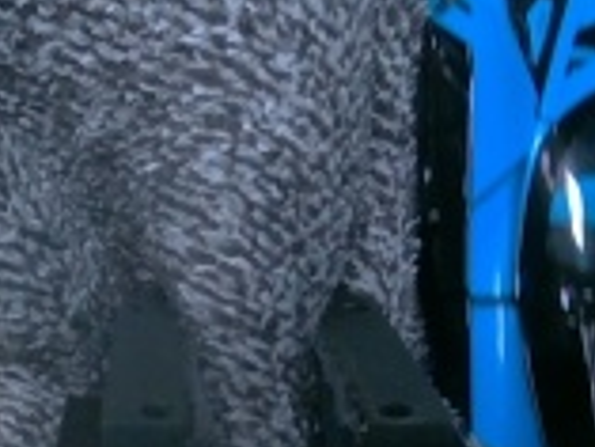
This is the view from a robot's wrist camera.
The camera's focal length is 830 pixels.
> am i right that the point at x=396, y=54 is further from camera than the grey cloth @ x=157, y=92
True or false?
True
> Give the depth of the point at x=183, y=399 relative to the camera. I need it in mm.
About 68 millimetres
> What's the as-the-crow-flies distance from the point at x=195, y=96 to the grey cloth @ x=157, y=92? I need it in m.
About 0.004 metres
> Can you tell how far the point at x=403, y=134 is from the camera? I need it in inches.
About 4.2 inches
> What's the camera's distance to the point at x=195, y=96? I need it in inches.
About 3.0 inches
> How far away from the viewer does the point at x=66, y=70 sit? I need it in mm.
About 79 millimetres
